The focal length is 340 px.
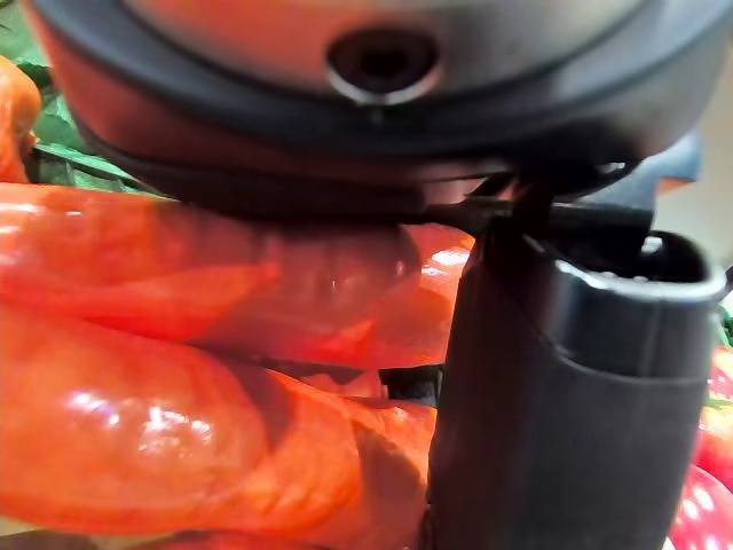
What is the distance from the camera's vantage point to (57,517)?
5.9 cm

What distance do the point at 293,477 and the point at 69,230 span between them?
0.217 feet

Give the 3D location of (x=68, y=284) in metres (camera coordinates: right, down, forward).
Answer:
(-0.061, -0.002, 0.066)

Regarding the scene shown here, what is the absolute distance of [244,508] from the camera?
67mm

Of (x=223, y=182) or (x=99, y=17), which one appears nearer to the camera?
(x=99, y=17)

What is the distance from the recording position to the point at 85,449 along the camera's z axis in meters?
0.060

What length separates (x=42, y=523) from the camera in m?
0.061

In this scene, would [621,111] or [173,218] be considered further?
[173,218]

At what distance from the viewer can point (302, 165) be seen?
54mm

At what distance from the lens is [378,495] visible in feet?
0.258

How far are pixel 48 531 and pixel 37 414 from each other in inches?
1.21

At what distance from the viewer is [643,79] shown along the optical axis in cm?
4.1

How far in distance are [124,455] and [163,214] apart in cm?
4.6

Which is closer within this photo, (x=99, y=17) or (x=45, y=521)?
(x=99, y=17)

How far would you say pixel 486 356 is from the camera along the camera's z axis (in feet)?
0.190

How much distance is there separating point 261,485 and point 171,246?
0.051 metres

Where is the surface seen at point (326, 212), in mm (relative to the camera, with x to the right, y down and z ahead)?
(-12, -18, 74)

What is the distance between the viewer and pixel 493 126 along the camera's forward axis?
0.046 metres

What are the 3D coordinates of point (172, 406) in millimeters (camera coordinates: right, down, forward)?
(-40, 22, 66)

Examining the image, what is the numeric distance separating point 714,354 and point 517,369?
0.027m

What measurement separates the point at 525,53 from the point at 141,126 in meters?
0.053
